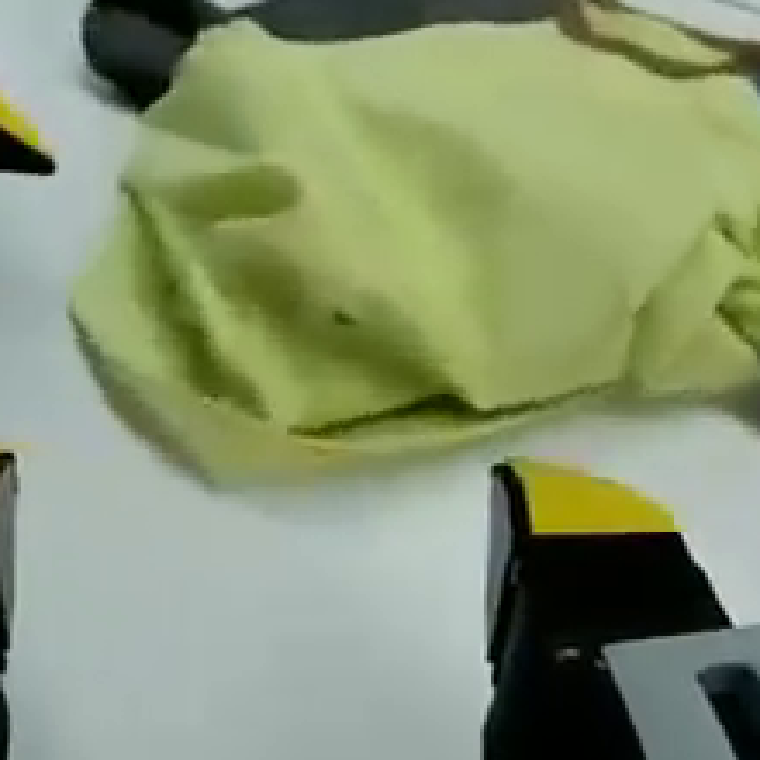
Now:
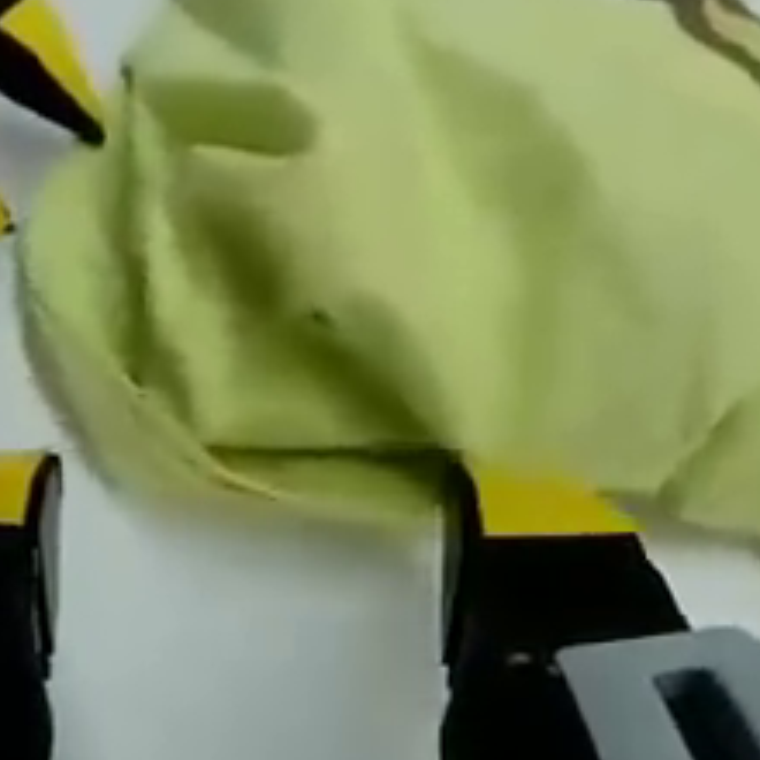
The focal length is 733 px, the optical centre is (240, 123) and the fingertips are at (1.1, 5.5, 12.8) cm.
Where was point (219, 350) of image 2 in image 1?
[275, 364]
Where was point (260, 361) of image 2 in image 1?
[306, 363]
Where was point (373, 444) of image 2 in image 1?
[402, 402]
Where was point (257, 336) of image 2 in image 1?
[299, 347]
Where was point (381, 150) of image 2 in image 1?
[348, 194]
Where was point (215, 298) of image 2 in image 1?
[262, 329]
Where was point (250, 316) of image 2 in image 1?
[290, 334]
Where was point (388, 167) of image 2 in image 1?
[357, 204]
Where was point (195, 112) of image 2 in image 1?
[199, 200]
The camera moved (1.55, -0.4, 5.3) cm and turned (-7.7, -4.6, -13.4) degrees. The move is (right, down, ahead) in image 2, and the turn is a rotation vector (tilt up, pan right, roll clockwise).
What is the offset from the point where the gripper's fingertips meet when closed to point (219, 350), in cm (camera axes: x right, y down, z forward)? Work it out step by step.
Match in image 1: (275, 364)
Lens distortion: small
Without the rotation = (275, 364) rotated by (7.7, 4.6, 13.4) degrees = (288, 269)
Disparity in y = 269 - 350 = -81 px
Pixels from centre = 269 - 123 = 146 px
Depth = (focal length · move down - pixels from centre · move ahead) / disparity = (733 · (-0.4) - 146 · 5.3) / (-81) = (-293.2 - 773.8) / (-81) = -1067 / (-81) = 13.2 cm
Right of the camera = (x - centre x) · depth / focal length = (219 - 240) · 13.2 / 733 = -0.4 cm
Down from the camera = (y - centre y) · depth / focal length = (350 - 123) · 13.2 / 733 = 4.1 cm
Offset = (right, down, depth) - fingertips = (-0.4, 4.1, 13.2) - (1.1, 5.5, 12.8) = (-1.5, -1.4, 0.4) cm
Between the fingers? maybe
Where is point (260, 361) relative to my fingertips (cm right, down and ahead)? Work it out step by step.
Match in image 1: (306, 363)
Lens distortion: small
Without the rotation = (306, 363) rotated by (7.7, 4.6, 13.4) degrees = (317, 275)
Disparity in y = 275 - 361 = -86 px
Pixels from centre = 275 - 123 = 152 px
Depth = (focal length · move down - pixels from centre · move ahead) / disparity = (733 · (-0.4) - 152 · 5.3) / (-86) = (-293.2 - 805.6) / (-86) = -1098.8 / (-86) = 12.8 cm
Right of the camera ≈ 0.4 cm
Down from the camera ≈ 4.3 cm
Offset = (right, down, depth) - fingertips = (0.4, 4.3, 12.8) - (1.1, 5.5, 12.8) = (-0.7, -1.2, 0.0) cm
Between the fingers? maybe
